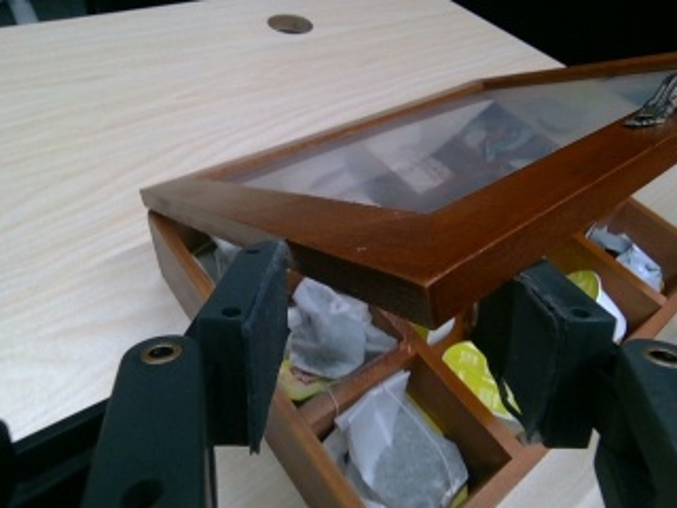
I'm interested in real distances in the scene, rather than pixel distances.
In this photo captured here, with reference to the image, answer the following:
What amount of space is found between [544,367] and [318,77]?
16.08 inches

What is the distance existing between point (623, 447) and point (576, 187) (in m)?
0.05

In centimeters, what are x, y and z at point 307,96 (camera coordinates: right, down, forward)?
(-2.7, -14.1, 41.0)

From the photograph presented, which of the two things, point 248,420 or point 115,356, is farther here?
point 115,356

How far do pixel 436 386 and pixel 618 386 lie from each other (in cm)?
13.0

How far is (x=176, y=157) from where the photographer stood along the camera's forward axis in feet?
1.09

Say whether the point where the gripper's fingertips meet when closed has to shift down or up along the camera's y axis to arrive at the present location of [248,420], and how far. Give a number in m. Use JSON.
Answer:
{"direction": "down", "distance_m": 0.020}

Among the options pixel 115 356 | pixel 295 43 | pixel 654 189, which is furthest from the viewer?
pixel 295 43

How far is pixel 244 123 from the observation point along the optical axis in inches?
14.57

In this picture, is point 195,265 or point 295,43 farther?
point 295,43

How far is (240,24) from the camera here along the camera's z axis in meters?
0.48

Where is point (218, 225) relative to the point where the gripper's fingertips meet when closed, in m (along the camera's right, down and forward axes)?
(-0.054, -0.018, 0.049)

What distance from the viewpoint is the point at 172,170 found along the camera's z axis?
32.3cm

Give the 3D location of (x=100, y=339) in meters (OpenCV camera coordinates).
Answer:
(-0.121, 0.043, 0.234)

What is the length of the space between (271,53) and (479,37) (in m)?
0.26

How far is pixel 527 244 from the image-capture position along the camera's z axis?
3.30 inches

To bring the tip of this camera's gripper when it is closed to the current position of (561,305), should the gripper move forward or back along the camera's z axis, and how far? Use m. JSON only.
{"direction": "back", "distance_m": 0.039}

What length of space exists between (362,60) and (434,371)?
372mm

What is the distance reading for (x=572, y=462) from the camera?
224 mm

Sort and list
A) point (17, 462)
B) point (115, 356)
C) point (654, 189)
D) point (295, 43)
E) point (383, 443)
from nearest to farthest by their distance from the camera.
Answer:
point (17, 462)
point (383, 443)
point (115, 356)
point (654, 189)
point (295, 43)

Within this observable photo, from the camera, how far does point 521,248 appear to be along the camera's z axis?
0.272 feet

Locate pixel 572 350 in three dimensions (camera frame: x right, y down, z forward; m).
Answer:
(0.037, 0.015, 0.071)

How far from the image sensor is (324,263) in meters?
0.09

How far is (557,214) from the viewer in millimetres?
87

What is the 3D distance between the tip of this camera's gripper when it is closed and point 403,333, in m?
0.09

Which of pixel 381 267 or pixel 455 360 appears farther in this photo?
pixel 455 360

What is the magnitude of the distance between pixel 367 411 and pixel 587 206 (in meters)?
0.12
